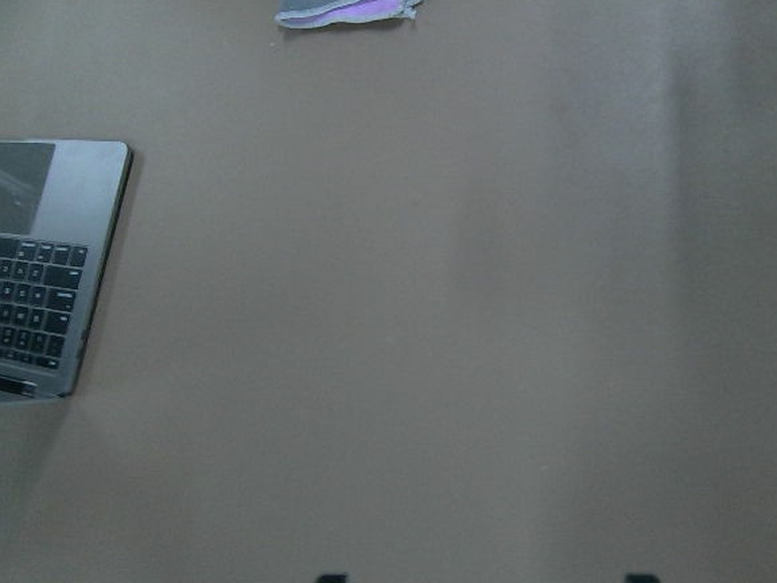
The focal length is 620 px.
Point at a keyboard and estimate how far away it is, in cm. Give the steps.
Location: (39, 272)
Opposite edges: (29, 365), (43, 241)
Apparent size = sqrt((43 - 29)^2 + (365 - 241)^2) = 125 px
True size: about 10.5 cm
Depth = focal length * true size / apparent size = 620 * 10.5 / 125 = 52.1 cm
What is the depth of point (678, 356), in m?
0.35
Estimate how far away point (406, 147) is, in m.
0.44
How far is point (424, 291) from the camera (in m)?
0.41
